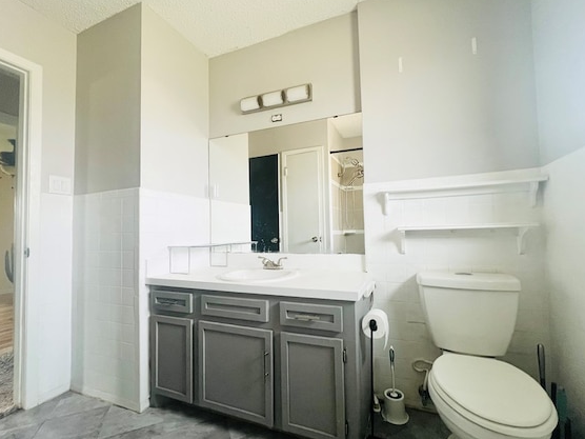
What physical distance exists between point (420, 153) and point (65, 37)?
8.48 ft

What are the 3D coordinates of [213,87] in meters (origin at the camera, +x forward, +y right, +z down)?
(2.29, -0.66, -1.10)

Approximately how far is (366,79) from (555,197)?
1211mm

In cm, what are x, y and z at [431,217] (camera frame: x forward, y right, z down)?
(159, 82, -1)

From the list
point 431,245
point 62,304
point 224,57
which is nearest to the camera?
point 431,245

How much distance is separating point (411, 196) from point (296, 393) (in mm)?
1243

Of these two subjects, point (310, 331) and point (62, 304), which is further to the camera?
point (62, 304)

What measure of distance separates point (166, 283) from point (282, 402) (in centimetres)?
92

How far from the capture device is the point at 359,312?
129 centimetres

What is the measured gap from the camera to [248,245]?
2.17 meters

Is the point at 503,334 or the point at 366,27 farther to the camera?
the point at 366,27

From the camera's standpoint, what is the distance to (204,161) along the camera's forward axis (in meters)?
2.23

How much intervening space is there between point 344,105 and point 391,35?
19.2 inches

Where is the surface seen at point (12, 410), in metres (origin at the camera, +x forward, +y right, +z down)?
(1.66, -1.69, 1.15)

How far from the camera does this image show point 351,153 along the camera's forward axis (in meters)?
1.83

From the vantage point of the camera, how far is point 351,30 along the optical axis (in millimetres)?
1853

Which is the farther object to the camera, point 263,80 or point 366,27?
point 263,80

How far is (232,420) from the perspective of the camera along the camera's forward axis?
155 cm

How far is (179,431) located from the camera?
1.47m

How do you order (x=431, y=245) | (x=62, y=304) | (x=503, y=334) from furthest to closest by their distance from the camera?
(x=62, y=304), (x=431, y=245), (x=503, y=334)

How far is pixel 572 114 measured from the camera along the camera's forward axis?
1.14m

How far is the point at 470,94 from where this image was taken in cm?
153

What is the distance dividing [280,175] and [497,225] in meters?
1.38
